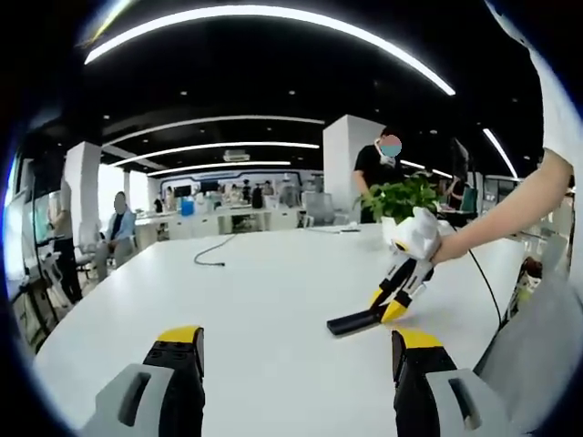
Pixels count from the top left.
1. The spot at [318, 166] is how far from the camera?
Approximately 4.77 metres.
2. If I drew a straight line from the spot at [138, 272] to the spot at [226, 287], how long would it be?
0.39 metres or so.
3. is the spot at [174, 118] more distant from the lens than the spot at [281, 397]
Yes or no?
yes
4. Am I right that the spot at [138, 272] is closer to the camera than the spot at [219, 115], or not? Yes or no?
yes
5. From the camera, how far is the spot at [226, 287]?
That's 0.45 metres.
